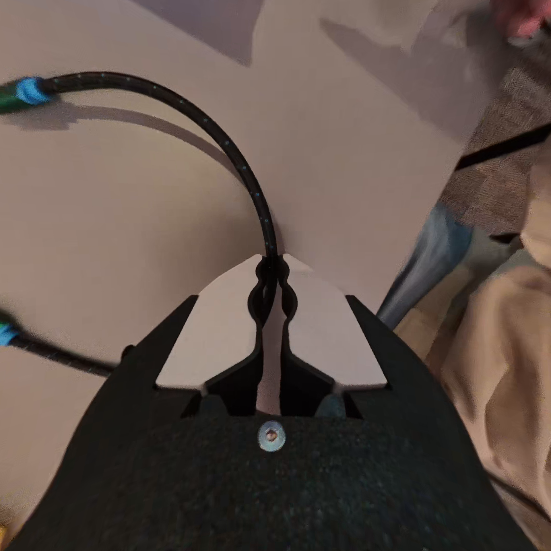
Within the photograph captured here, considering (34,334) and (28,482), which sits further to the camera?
(28,482)

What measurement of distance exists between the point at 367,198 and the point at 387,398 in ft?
0.467

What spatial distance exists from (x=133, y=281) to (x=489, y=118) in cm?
122.8

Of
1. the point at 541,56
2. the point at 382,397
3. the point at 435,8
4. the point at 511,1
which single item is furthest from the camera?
the point at 541,56

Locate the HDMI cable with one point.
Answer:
(238, 161)

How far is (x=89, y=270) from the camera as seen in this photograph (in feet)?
0.517

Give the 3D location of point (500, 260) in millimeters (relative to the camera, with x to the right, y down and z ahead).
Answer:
(256, -17, 263)

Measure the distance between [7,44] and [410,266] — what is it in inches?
13.60

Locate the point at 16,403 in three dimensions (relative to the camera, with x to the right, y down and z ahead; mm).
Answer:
(-191, 94, 170)

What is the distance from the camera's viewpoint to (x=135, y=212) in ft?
0.503

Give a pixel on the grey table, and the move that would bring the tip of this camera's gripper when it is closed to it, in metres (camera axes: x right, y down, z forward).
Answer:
[119,208], offset (-0.101, -0.034, 0.009)

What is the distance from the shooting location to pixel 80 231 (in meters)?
0.152

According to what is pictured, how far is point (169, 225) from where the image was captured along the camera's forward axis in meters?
0.157

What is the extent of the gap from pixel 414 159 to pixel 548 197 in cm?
8.9

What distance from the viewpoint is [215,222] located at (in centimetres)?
16.0

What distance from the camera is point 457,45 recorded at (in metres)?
0.151

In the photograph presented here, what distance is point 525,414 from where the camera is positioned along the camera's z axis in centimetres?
18.7

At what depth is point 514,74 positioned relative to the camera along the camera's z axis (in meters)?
0.805

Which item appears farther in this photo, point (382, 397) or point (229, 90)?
point (229, 90)
